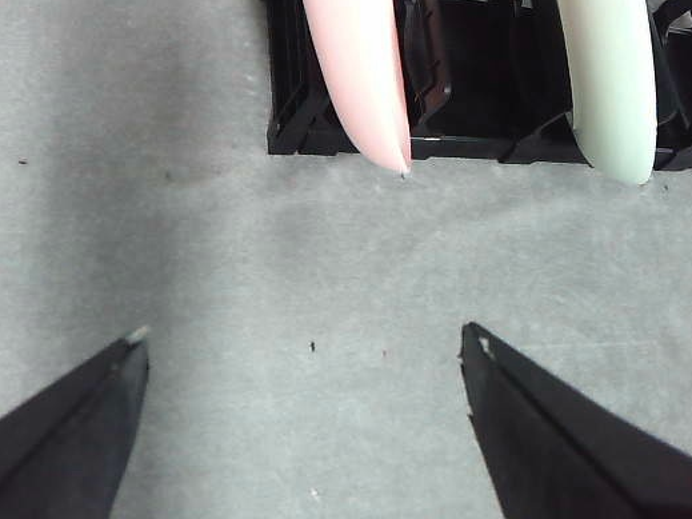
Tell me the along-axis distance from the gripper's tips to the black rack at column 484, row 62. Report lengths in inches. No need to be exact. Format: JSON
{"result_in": 12}
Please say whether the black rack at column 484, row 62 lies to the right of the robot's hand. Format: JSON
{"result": true}
